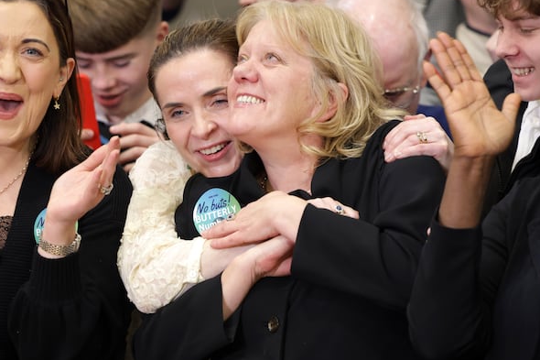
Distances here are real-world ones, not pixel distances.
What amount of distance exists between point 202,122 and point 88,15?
1.93 meters

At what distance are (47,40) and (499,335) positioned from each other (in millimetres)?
2133

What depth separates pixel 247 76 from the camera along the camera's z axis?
19.9ft

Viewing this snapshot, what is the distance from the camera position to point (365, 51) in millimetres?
6268

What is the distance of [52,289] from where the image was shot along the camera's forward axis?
19.6 ft

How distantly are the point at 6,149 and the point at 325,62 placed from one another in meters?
1.15

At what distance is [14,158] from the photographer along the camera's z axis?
6.76 m

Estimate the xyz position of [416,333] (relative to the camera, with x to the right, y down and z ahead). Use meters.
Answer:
(0.33, 0.34, 5.00)

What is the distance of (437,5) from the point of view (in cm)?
1043

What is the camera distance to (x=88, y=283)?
6.21 metres

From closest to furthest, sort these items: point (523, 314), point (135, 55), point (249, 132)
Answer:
1. point (523, 314)
2. point (249, 132)
3. point (135, 55)

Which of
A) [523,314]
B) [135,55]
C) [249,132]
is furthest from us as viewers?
[135,55]

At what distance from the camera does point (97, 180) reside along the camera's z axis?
5.90m

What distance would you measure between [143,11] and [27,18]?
1800mm

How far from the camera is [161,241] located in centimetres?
601

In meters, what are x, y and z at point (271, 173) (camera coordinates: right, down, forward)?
(0.00, -0.02, 6.21)

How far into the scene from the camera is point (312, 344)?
5.51 m

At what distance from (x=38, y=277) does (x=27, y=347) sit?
0.62 ft

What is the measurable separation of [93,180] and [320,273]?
2.67ft

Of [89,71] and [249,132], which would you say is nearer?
[249,132]

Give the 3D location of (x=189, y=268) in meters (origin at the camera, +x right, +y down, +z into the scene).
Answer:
(-0.21, 0.23, 5.86)

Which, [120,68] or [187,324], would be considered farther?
[120,68]

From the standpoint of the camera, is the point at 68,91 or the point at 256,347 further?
the point at 68,91
